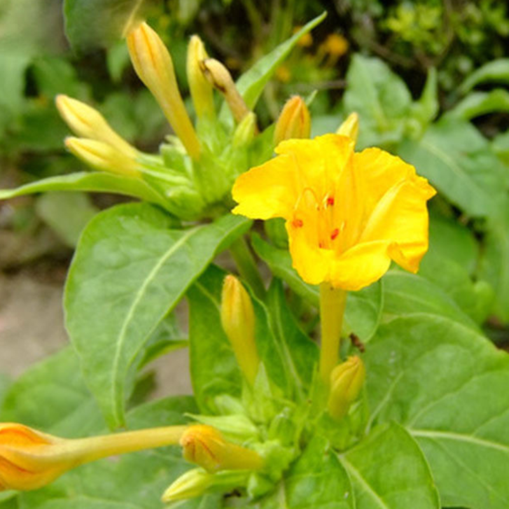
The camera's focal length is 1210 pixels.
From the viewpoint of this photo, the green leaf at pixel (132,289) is 0.185 metres away.
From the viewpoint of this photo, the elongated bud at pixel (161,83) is 0.193 metres away.
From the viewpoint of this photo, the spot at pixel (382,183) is 0.175 metres away.
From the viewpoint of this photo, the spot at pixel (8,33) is 0.138 metres away.
